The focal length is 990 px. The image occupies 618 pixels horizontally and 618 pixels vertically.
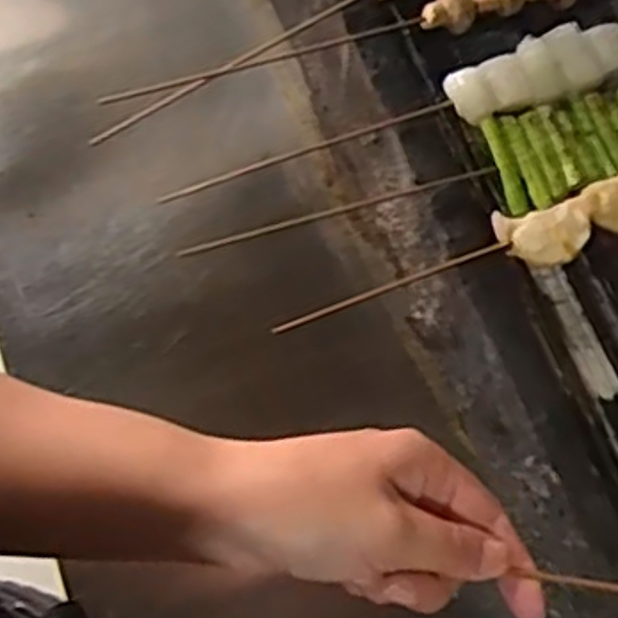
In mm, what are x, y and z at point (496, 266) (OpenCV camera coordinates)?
(84, -19, 447)

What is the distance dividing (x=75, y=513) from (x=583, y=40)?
1.042 feet

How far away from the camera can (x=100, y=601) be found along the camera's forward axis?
549mm

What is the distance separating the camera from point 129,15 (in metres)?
0.637

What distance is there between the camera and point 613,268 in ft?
1.566

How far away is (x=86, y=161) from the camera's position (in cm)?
61.8

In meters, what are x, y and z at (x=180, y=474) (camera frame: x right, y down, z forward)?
(-0.047, 0.060, 0.368)

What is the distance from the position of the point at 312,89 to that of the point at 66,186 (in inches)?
6.59

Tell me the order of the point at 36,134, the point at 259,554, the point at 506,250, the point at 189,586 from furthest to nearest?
1. the point at 36,134
2. the point at 189,586
3. the point at 506,250
4. the point at 259,554

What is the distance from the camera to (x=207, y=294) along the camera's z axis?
604 millimetres

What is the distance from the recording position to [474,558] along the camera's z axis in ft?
1.235

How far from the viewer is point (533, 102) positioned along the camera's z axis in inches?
18.44

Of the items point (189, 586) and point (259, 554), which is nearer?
point (259, 554)

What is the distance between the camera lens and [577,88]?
1.547ft

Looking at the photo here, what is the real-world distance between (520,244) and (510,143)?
0.053 meters

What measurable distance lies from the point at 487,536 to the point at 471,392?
0.564ft

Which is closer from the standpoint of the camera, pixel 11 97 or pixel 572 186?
pixel 572 186

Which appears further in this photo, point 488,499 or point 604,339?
point 604,339

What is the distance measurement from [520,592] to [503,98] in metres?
0.223

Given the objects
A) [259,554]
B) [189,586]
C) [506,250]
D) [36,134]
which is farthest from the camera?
[36,134]

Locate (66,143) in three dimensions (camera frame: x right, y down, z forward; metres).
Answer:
(-0.153, -0.104, 0.618)

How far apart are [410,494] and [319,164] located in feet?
0.983

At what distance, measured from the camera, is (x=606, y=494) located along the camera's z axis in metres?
0.427
